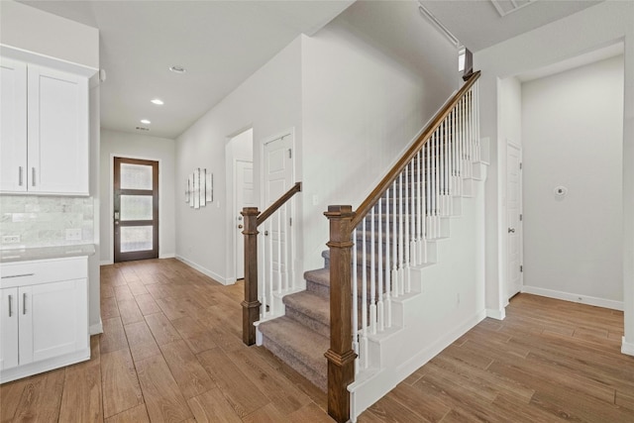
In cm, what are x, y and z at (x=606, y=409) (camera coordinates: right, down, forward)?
(178, 121, 176)

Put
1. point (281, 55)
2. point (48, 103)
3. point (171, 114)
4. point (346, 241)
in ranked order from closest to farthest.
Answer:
point (346, 241), point (48, 103), point (281, 55), point (171, 114)

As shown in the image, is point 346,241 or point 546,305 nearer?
point 346,241

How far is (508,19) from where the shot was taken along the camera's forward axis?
9.19 feet

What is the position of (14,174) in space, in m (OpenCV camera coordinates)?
(-2.48, -0.30, 2.36)

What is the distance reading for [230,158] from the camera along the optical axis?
4664mm

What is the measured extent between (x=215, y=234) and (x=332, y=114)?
302 centimetres

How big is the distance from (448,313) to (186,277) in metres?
4.24

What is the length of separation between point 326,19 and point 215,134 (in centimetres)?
293

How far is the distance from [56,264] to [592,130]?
581 centimetres

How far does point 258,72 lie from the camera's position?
147 inches

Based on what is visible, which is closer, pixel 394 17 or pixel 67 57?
pixel 67 57

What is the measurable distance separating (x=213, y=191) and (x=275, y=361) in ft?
11.4

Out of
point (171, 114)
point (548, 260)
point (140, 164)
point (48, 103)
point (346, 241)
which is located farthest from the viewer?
point (140, 164)

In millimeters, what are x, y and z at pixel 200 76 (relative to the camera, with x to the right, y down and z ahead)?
(-1575, -1823, 3889)

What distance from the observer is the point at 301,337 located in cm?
233

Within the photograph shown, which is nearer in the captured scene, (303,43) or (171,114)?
(303,43)

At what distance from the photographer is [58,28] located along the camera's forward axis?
2.54 meters

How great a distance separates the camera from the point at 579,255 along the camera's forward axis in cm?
367

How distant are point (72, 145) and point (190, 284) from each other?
268cm

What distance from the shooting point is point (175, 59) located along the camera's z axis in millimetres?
3449

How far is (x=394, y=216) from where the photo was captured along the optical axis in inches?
81.6

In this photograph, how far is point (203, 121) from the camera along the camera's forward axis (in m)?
5.45
